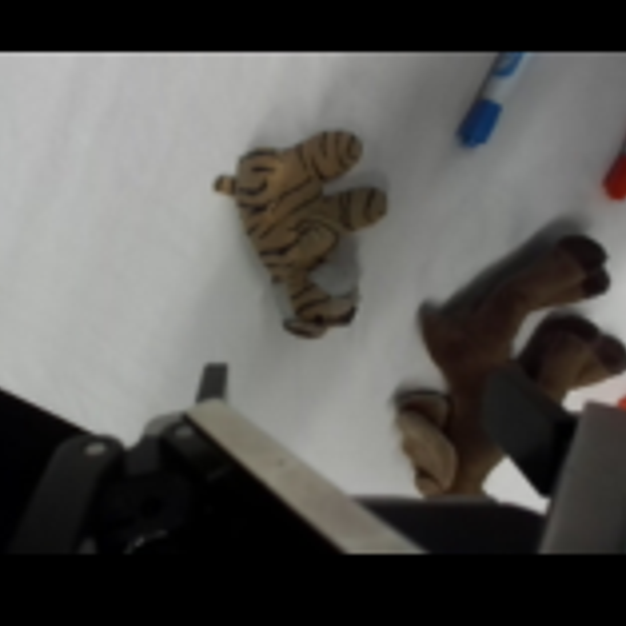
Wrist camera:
Query: Could you figure out which of the tiger @ column 301, row 221 and point column 109, row 285 is farther away?
Result: point column 109, row 285
Query: Quick check: how far is the tiger @ column 301, row 221 from point column 572, row 273? Use millimeters.
Result: roughly 177 mm
Query: How far would I have to move to get from point column 500, row 472 to point column 352, row 476 in a straight line? Use millimeters.
Result: roughly 121 mm
